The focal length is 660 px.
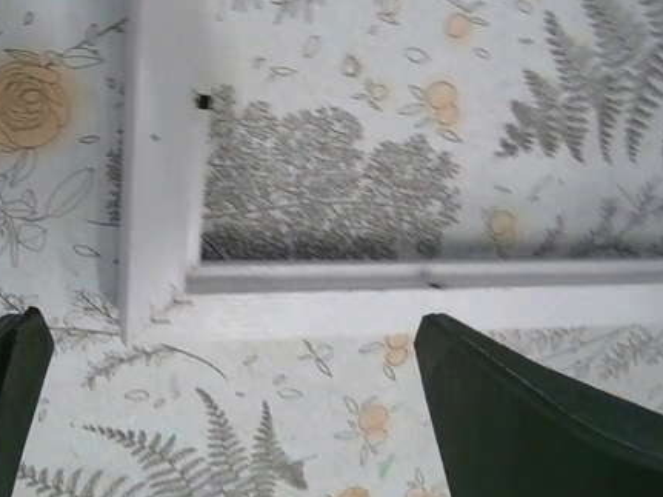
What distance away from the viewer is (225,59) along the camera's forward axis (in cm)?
20.7

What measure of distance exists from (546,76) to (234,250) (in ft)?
0.43

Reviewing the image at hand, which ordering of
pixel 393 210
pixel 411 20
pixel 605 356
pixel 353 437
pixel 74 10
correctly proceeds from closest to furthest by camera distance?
1. pixel 74 10
2. pixel 411 20
3. pixel 393 210
4. pixel 353 437
5. pixel 605 356

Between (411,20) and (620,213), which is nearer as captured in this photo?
(411,20)

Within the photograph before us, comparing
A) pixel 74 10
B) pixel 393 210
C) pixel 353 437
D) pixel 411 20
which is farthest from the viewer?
pixel 353 437

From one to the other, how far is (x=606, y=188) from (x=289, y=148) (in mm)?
138

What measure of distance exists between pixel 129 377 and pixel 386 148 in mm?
124

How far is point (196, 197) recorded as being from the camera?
0.20 meters

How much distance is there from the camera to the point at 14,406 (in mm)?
123

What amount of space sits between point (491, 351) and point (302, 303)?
106mm

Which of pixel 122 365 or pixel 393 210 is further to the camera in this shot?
pixel 393 210

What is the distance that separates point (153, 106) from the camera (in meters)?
0.18

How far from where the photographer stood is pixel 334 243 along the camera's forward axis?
0.25m

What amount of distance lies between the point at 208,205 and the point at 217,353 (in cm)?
5.8

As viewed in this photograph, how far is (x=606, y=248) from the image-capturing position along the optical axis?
0.976 ft

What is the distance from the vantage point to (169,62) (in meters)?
0.18

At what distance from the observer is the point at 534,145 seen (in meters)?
0.26

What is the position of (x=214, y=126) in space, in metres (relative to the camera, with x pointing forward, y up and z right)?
(0.213, 0.040, -0.039)

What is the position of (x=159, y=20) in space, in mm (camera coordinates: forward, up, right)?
(181, 64, -49)

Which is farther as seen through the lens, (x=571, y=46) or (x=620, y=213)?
(x=620, y=213)

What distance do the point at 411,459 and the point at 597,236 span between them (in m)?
0.12

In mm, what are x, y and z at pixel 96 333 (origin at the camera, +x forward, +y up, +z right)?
(221, -29, -82)

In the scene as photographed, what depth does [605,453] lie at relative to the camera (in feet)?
0.26
